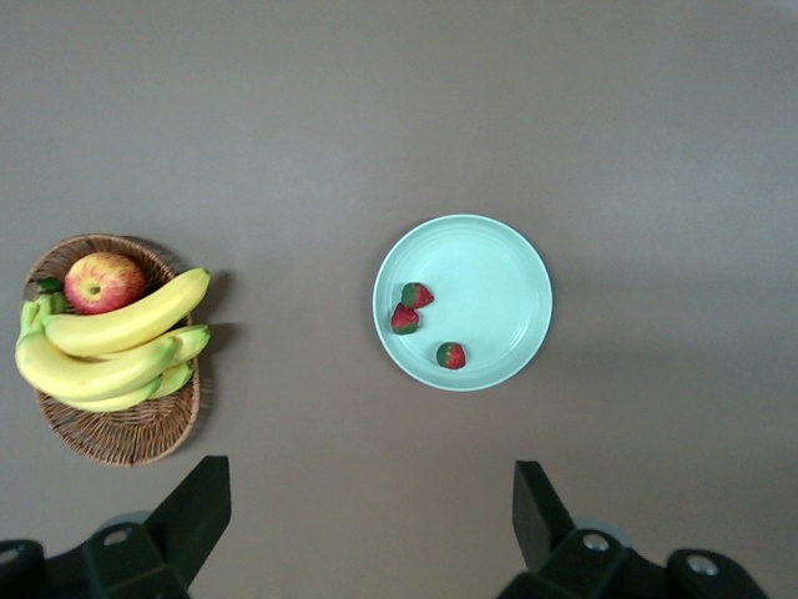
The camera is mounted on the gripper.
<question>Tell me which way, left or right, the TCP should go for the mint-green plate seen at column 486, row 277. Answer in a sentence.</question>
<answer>For the mint-green plate seen at column 486, row 277, it's right.</answer>
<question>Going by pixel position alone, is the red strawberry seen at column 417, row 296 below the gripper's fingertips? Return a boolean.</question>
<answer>False.</answer>
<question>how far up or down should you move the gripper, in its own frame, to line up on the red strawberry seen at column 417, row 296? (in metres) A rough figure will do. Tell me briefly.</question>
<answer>Around 0.04m up, I think.</answer>
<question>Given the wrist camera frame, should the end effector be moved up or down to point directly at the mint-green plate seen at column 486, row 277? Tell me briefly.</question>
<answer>Up.</answer>
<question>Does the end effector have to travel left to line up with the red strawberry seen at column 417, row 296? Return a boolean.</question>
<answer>false</answer>
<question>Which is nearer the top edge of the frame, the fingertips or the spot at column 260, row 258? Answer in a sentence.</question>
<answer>The spot at column 260, row 258 is closer to the top edge than the fingertips.</answer>
